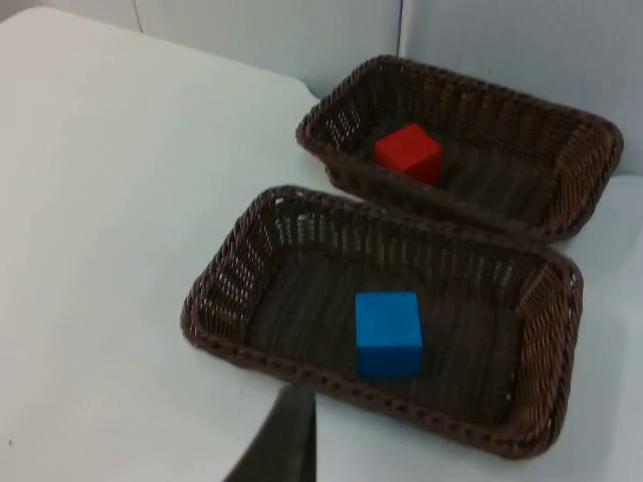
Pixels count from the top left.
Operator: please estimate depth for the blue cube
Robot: The camera is 466mm from the blue cube.
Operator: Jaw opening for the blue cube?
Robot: About 51mm across.
